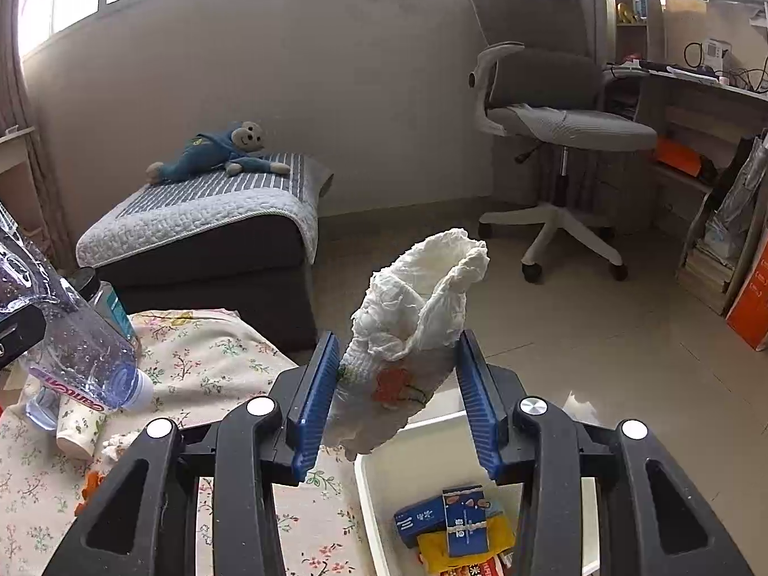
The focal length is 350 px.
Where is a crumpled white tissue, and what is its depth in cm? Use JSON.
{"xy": [416, 316], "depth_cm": 10.8}
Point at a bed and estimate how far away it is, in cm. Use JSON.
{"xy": [213, 220], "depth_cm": 58.3}
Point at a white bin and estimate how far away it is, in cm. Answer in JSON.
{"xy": [377, 525], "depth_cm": 23.7}
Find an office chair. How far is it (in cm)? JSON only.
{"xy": [557, 124], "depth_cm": 75.5}
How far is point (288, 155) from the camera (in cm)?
98.1
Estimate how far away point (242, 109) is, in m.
1.044
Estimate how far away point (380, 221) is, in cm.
136.4
